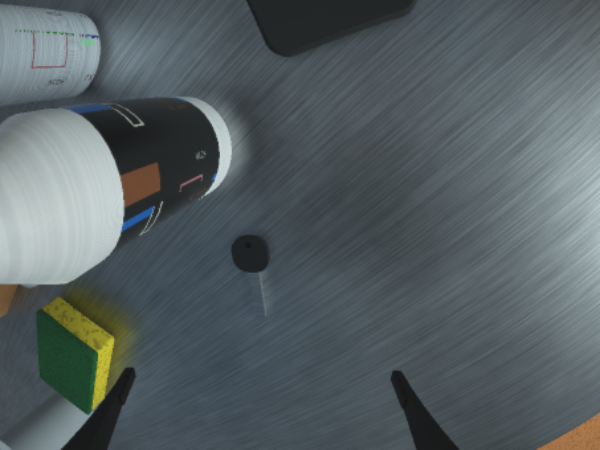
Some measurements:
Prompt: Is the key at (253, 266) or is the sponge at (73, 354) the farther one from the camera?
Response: The sponge.

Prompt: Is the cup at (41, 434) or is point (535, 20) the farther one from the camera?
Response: The cup at (41, 434).

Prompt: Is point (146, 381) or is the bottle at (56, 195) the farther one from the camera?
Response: Point (146, 381).

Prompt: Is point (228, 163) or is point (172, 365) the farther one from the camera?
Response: Point (172, 365).

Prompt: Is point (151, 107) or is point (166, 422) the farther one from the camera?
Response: Point (166, 422).

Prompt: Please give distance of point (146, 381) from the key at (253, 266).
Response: 6.1 inches.

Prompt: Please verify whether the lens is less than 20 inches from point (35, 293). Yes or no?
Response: Yes.

